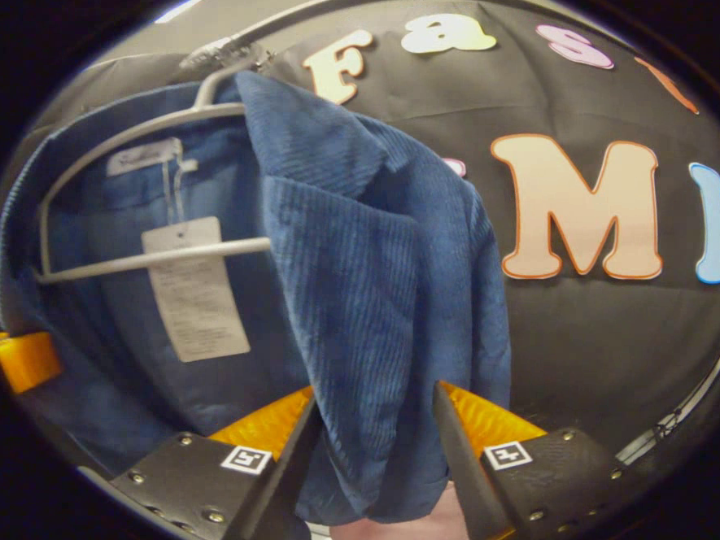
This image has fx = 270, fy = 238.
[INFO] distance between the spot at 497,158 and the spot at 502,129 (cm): 8
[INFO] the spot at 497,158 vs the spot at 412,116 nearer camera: spot at 497,158
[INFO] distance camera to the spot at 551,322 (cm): 38
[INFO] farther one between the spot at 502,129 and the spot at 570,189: spot at 502,129
